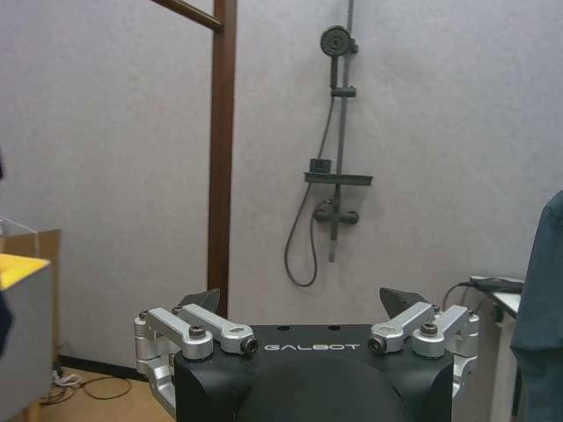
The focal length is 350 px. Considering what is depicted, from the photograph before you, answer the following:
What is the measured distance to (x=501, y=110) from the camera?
137.1 cm

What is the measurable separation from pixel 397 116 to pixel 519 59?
49.8 cm

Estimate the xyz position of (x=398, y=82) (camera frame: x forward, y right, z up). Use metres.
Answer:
(1.431, 0.479, 0.553)

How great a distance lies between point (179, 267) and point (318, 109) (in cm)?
98.0

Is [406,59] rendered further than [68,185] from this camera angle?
No

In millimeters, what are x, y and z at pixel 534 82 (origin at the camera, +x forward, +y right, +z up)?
(1342, 978, 520)

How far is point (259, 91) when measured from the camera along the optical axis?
1.536 meters

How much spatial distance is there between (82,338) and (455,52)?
220.9 cm

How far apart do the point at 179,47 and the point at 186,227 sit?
0.828 meters

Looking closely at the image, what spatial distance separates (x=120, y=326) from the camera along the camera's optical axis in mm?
1752

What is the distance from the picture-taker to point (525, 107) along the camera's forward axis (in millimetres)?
1355

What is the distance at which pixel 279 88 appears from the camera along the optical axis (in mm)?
1519

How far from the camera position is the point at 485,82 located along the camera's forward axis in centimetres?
137.3

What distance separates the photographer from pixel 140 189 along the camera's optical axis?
1677 millimetres

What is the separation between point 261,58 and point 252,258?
89.2 cm

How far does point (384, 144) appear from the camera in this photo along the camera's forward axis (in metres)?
1.462

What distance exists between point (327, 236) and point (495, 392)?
2.795 feet

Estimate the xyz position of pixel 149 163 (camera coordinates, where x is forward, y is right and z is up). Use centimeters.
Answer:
(165.8, -64.1, 24.8)

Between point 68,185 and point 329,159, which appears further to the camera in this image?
point 68,185

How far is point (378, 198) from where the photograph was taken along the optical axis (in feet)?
4.869
